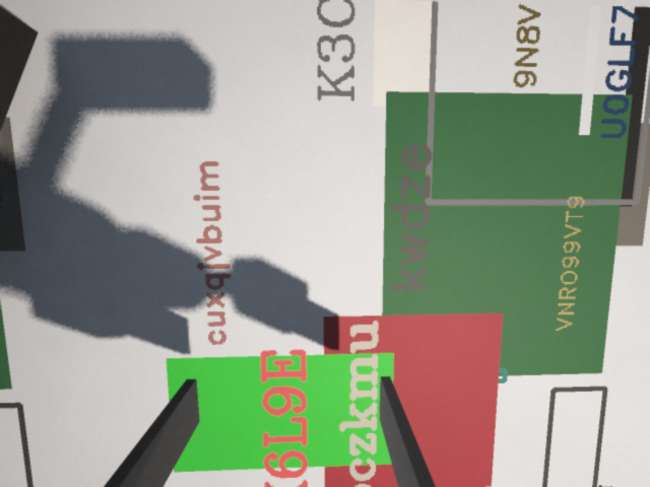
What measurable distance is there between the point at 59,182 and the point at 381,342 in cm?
21.9

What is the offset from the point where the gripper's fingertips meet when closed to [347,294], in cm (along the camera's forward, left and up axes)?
(4.2, -3.2, 4.2)

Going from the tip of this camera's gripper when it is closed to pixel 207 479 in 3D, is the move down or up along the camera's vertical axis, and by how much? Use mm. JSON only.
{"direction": "down", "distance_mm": 84}

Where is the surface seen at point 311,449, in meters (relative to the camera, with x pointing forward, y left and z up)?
(0.179, 0.009, -0.140)

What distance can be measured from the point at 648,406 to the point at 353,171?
0.861ft

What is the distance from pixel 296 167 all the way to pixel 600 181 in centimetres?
19.2

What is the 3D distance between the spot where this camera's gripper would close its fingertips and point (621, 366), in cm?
22.7

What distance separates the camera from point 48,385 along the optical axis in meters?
0.167

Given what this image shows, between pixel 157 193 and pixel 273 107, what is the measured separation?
3.39 inches

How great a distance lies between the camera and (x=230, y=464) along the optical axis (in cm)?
17.8

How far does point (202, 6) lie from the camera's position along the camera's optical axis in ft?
0.488

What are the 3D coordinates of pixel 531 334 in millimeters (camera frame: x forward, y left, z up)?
(176, -138, -61)

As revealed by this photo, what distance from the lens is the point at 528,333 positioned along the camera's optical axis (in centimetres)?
17.6

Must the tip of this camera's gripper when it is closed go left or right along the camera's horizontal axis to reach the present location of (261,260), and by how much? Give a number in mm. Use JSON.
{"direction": "left", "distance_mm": 22}

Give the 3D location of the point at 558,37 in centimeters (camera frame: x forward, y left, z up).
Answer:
(15.8, -13.9, 12.3)

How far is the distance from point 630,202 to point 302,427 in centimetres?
25.9

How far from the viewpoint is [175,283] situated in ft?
0.538

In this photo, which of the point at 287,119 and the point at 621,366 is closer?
the point at 287,119

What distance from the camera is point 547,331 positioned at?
176mm

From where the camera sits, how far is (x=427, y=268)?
169 mm

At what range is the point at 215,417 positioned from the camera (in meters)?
0.174

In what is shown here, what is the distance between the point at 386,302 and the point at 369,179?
79 millimetres

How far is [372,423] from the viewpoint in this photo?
17.8 centimetres
